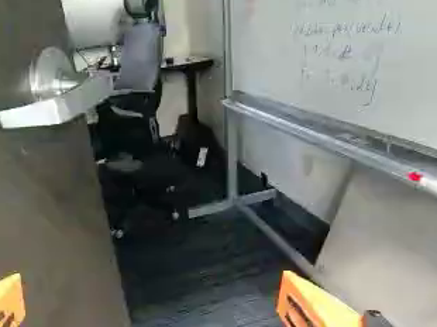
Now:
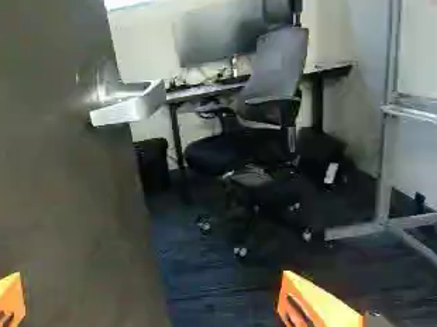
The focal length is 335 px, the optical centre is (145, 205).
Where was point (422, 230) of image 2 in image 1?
[263, 204]
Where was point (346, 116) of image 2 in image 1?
[212, 105]
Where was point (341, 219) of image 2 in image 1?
[204, 198]
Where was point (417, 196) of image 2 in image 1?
[262, 175]
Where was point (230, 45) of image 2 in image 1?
[109, 34]
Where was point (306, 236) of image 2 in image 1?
[175, 215]
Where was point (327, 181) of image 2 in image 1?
[199, 163]
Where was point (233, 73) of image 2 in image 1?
[113, 62]
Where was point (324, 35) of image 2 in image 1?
[193, 30]
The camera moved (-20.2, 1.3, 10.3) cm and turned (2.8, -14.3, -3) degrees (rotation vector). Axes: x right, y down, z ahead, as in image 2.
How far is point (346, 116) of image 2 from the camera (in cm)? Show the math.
In image 1: (212, 105)
Lens distortion: small
With the camera's turn undone = (212, 105) rotated by (-2.8, 14.3, 3) degrees = (309, 121)
Shift in x = 309 − 346 = -37 px
Pixels from centre = 309 − 145 = 164 px
Depth = (focal length × move right − pixels from centre × move ahead) ÷ shift = (335 × (-20.2) − 164 × 10.3) ÷ (-37) = (-6767 − 1689.2) ÷ (-37) = -8456.2 ÷ (-37) = 228.5 cm
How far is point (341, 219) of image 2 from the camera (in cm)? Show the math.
In image 1: (204, 198)
Lens distortion: small
With the camera's turn undone = (204, 198) rotated by (-2.8, 14.3, 3) degrees = (296, 220)
Shift in x = 296 − 341 = -45 px
Pixels from centre = 296 − 145 = 151 px
Depth = (focal length × move right − pixels from centre × move ahead) ÷ shift = (335 × (-20.2) − 151 × 10.3) ÷ (-45) = (-6767 − 1555.3) ÷ (-45) = -8322.3 ÷ (-45) = 184.9 cm
